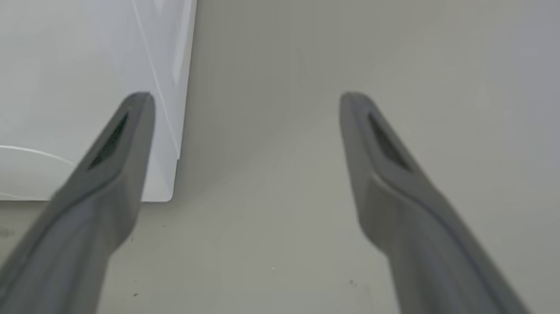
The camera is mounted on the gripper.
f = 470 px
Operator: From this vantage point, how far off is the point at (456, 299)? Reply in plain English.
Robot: The depth is 7.1 cm.
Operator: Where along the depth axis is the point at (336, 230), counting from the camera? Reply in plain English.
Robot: It's 46.0 cm away.
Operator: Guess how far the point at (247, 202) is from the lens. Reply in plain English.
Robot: Estimated at 47.2 cm.
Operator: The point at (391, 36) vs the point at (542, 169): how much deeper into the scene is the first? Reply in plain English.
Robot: Just about 8.8 cm.
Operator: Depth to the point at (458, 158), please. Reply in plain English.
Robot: That's 49.6 cm.
